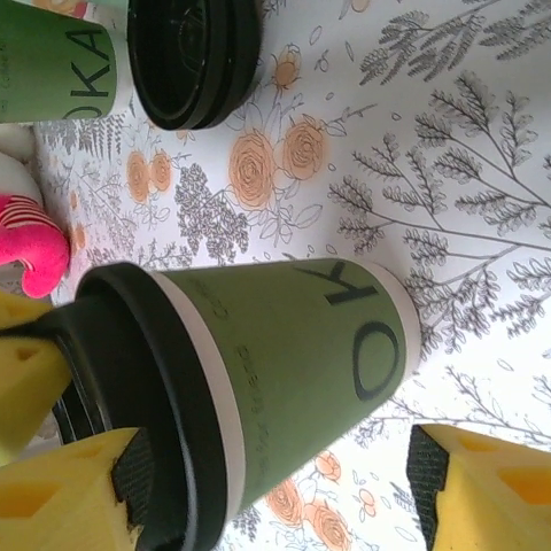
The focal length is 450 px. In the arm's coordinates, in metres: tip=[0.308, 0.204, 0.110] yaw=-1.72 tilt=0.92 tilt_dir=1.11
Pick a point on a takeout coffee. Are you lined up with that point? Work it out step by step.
Takeout coffee: pixel (295, 344)
Where the gripper would land, going straight down: (499, 340)
Offset right in the picture ~ -0.026 m
Offset up in the picture ~ 0.009 m
Picture right, in the arm's axes = (cos(yaw), sin(yaw)) = (cos(-1.72), sin(-1.72)) = (-0.149, -0.989)
Picture up, in the arm's axes = (-sin(yaw), cos(yaw)) = (0.989, -0.149)
Move = offset right * picture right + offset up * picture up = -0.026 * (-0.149, -0.989) + 0.009 * (0.989, -0.149) = (0.013, 0.024) m
Target = tip + move = (0.308, 0.204) + (0.013, 0.024) = (0.321, 0.228) m
Distance to move = sqrt(0.013**2 + 0.024**2) = 0.027 m
Lined up (within 0.02 m)? 0.027 >= 0.02, so no
